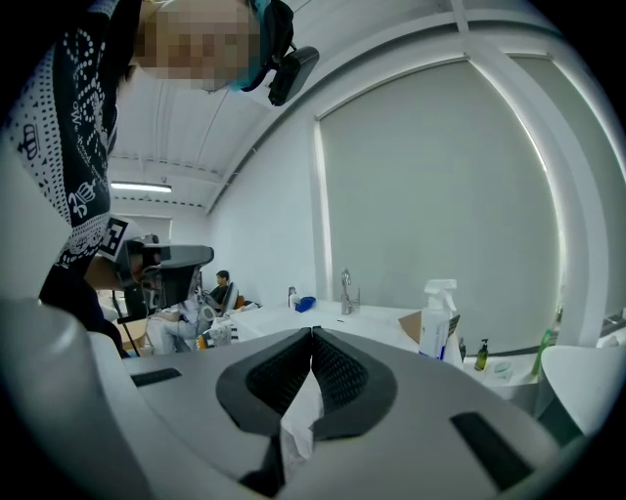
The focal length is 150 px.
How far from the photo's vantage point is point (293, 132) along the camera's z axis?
123.1 cm

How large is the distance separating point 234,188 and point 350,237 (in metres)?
2.297

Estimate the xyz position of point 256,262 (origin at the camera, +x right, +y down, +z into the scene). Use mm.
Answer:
(-636, 90, 1582)

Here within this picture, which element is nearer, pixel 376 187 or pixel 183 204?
pixel 376 187

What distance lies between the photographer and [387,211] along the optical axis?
84.5 centimetres

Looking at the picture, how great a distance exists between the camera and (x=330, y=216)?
113.8 cm

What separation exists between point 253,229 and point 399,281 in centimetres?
155.9

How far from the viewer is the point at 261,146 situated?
1.676 metres

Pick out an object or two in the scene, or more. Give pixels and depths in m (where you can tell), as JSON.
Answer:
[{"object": "white spray bottle", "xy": [436, 316], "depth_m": 0.227}, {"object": "seated person", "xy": [222, 285]}]

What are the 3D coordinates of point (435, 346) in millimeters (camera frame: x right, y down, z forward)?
(248, 187, 216)

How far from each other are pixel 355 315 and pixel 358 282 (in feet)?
0.936

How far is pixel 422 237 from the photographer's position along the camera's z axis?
2.355ft

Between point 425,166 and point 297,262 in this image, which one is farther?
point 297,262

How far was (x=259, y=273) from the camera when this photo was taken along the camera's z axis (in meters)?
1.533

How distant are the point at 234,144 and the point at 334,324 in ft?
8.692

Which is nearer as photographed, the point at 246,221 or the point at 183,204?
the point at 246,221

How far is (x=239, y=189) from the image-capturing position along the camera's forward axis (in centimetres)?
208.3

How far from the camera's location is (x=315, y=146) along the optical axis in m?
1.171
